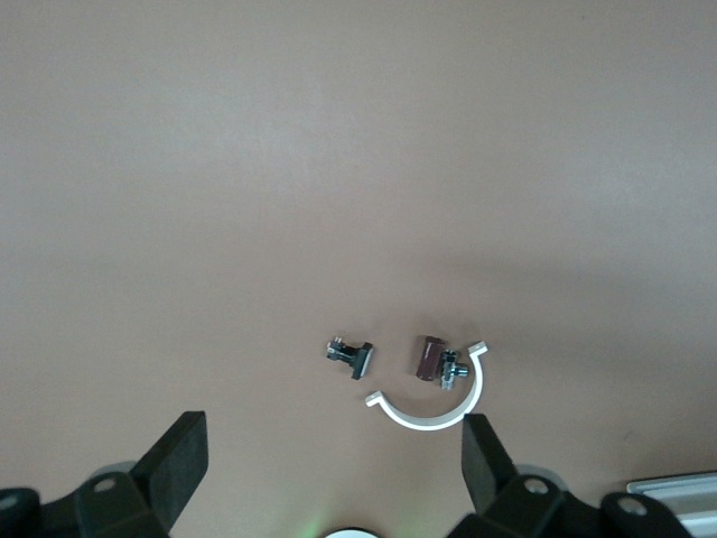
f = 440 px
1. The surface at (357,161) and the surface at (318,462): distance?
0.480m
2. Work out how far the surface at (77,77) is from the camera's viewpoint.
0.622m
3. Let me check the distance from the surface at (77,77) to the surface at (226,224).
0.298m
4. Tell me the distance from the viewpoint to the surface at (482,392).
0.665m
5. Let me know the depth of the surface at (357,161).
0.616m
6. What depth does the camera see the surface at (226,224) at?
0.646m
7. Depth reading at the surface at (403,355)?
0.663m
